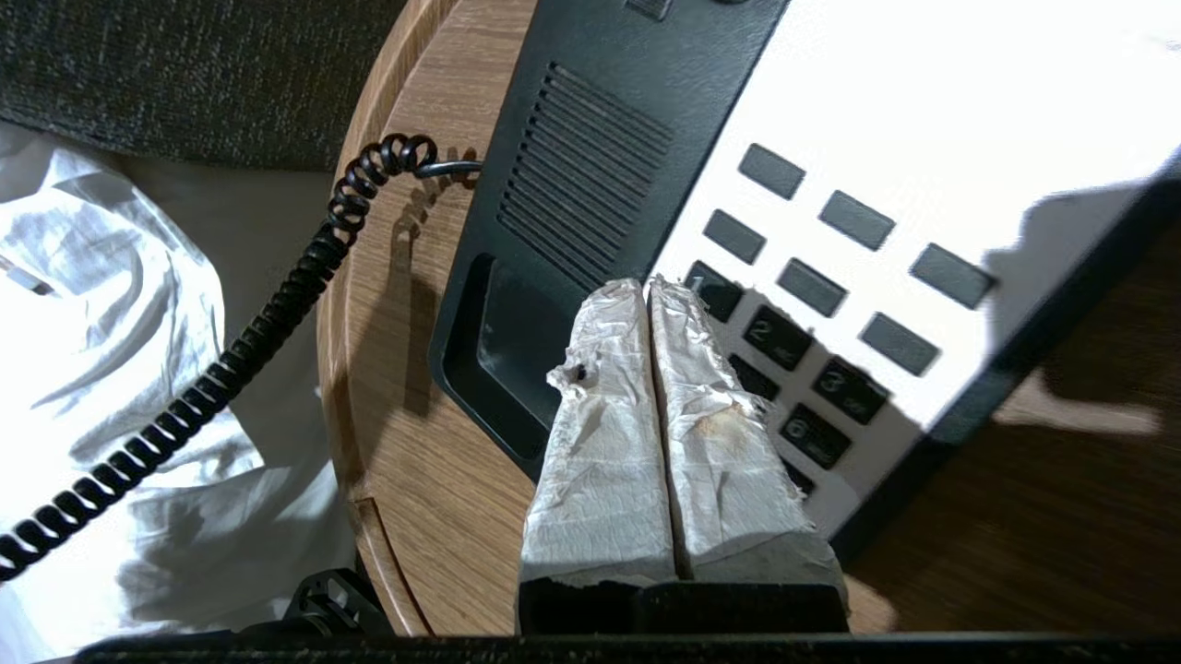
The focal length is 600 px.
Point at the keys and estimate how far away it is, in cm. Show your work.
Pixel: (812, 286)
Endpoints: (784, 270), (838, 305)
Span in the image = sqrt((838 - 784)^2 + (305 - 270)^2) = 64 px
True span: about 1.4 cm
Depth = focal length * true span / span in the image = 600 * 1.4 / 64 = 13.1 cm
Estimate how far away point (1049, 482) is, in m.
0.143
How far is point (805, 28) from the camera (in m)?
0.123
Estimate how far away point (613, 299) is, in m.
0.114
